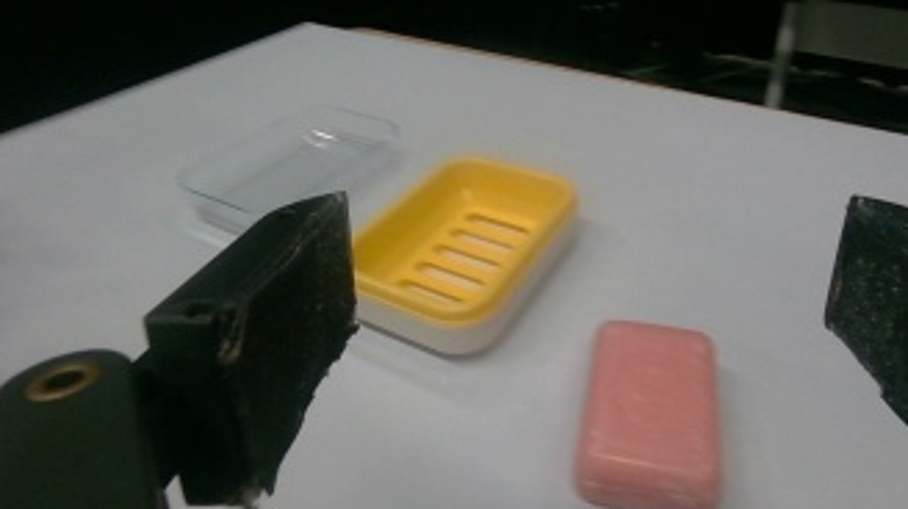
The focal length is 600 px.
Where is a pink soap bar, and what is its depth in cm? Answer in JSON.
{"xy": [649, 416], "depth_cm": 22.8}
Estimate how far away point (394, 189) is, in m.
0.422
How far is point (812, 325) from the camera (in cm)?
30.5
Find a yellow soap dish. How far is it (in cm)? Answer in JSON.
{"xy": [460, 250], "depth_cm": 34.6}
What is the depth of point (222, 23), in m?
0.867
